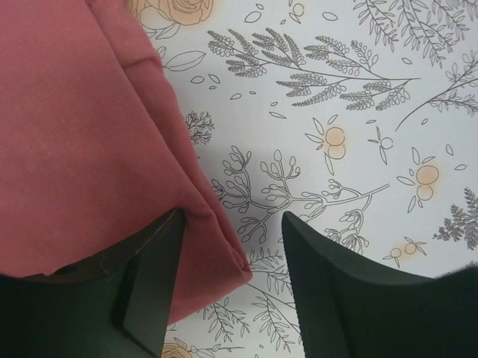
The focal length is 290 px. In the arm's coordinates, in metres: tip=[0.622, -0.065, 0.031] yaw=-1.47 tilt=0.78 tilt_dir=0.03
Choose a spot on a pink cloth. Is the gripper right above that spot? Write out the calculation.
Pink cloth: pixel (98, 156)
Where the gripper would land: (229, 213)
Error right in the picture ≈ -0.062 m
Error up in the picture ≈ 0.030 m
Picture right, in the arm's axes = (cos(yaw), sin(yaw)) = (cos(-1.47), sin(-1.47)) = (0.101, -0.995)
Picture up, in the arm's axes = (-sin(yaw), cos(yaw)) = (0.995, 0.101)
Move = error right × picture right + error up × picture up = -0.062 × (0.101, -0.995) + 0.030 × (0.995, 0.101) = (0.024, 0.065) m
Target = tip + move = (0.622, -0.065) + (0.024, 0.065) = (0.646, 0.000) m
Distance to move = √(0.024² + 0.065²) = 0.069 m
Lined up (within 0.02 m)? 0.069 ≥ 0.02, so no
